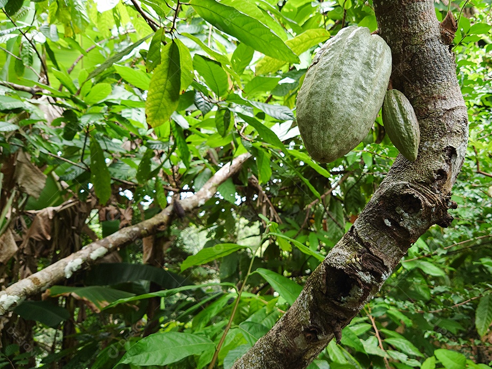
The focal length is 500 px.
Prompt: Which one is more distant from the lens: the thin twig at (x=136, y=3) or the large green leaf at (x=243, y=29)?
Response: The thin twig.

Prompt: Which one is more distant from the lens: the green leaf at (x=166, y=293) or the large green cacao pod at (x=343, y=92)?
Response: The green leaf.

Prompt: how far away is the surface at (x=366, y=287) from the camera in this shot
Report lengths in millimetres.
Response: 608 mm.

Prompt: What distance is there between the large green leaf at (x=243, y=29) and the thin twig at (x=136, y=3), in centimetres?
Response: 28.4 cm.

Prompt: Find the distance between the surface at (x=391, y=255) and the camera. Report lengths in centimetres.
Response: 62.2 cm.

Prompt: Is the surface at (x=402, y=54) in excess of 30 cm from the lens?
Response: Yes.

